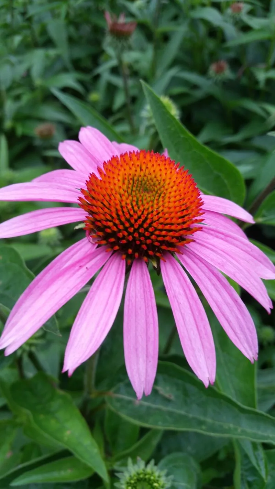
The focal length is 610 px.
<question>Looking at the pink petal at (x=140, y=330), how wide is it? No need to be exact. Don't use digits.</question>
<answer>One centimetre</answer>
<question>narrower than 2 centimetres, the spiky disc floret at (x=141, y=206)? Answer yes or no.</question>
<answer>No</answer>
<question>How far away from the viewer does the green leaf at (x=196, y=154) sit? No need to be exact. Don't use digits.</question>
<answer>Twenty-three centimetres</answer>
